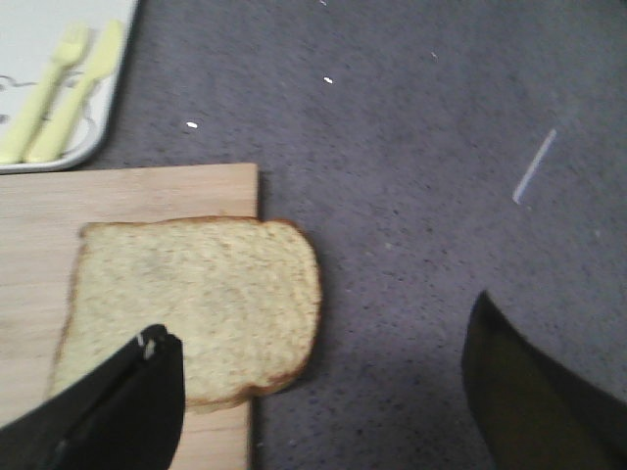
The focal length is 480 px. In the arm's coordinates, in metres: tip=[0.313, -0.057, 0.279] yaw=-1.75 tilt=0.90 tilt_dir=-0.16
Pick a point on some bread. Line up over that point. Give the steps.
Bread: pixel (231, 284)
Where the gripper would land: (330, 447)
Gap right in the picture ≈ -0.056 m
Gap up in the picture ≈ 0.086 m
Picture right, in the arm's axes = (cos(yaw), sin(yaw)) = (cos(-1.75), sin(-1.75)) = (-0.178, -0.984)
Picture up, in the arm's axes = (-sin(yaw), cos(yaw)) = (0.984, -0.178)
Move = gap right × picture right + gap up × picture up = -0.056 × (-0.178, -0.984) + 0.086 × (0.984, -0.178) = (0.095, 0.040) m
New position = tip + move = (0.313, -0.057) + (0.095, 0.040) = (0.408, -0.017) m
Distance to move = √(0.095² + 0.040²) = 0.103 m
Lined up already (within 0.02 m)? 0.103 ≥ 0.02, so no
